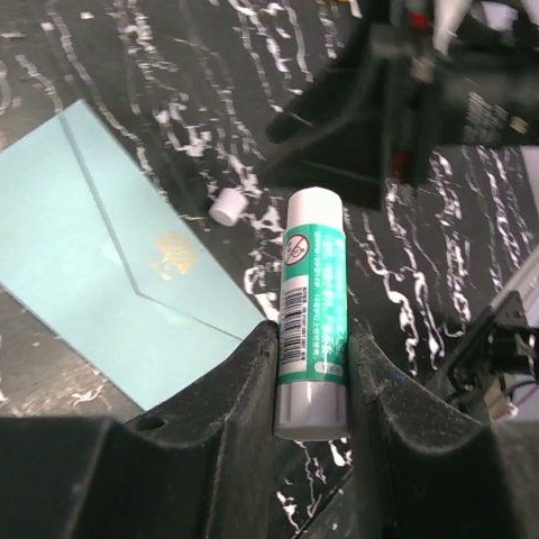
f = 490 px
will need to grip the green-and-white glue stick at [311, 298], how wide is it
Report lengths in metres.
Approximately 0.019 metres.
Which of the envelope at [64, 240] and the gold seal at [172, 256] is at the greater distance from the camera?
That's the gold seal.
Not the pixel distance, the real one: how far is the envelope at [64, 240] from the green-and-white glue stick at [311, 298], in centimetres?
I get 21.7 centimetres.
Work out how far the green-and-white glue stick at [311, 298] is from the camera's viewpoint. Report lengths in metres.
0.133 metres from the camera.
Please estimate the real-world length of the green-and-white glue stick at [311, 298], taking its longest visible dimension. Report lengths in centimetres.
It comes to about 7.5 centimetres.
